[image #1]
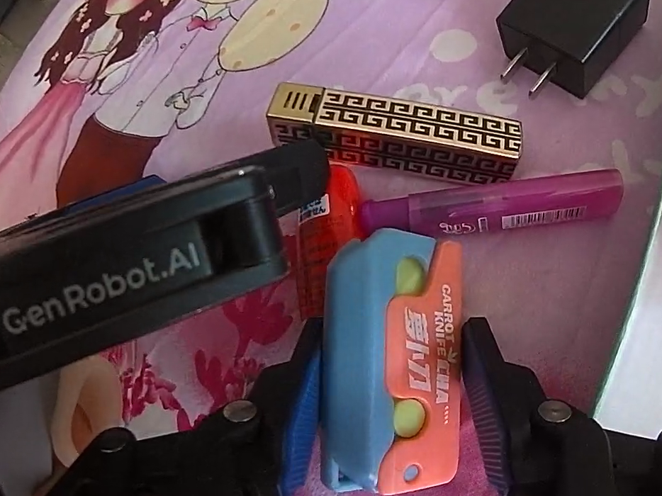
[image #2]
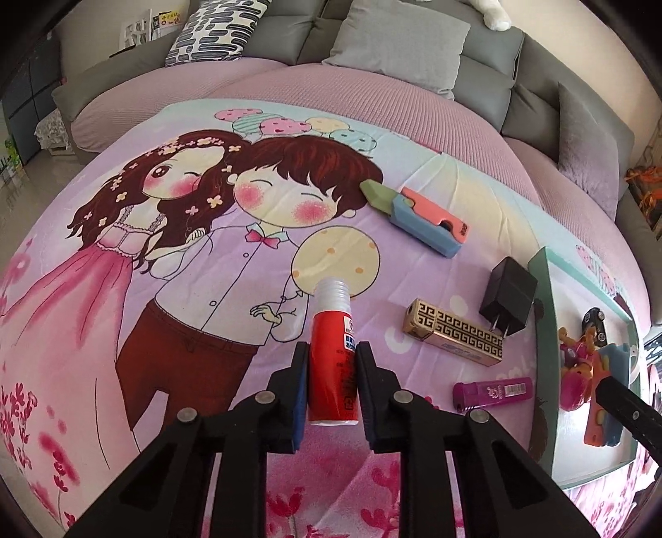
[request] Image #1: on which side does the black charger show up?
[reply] right
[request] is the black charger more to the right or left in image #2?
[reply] right
